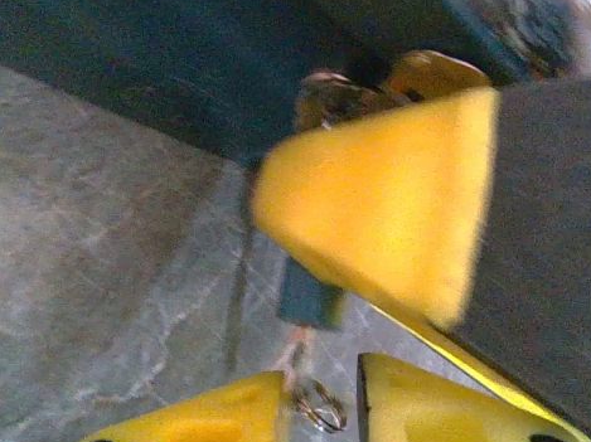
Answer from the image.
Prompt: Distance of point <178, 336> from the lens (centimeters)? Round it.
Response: Somewhere near 11 cm.

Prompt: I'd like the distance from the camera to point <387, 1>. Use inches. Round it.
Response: Its depth is about 3 in.

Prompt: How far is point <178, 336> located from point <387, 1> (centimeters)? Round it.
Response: My estimate is 8 cm.

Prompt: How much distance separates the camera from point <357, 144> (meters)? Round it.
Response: It's about 0.07 m away.

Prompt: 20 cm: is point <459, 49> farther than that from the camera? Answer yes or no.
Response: no

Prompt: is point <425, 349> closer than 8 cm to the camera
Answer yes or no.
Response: no

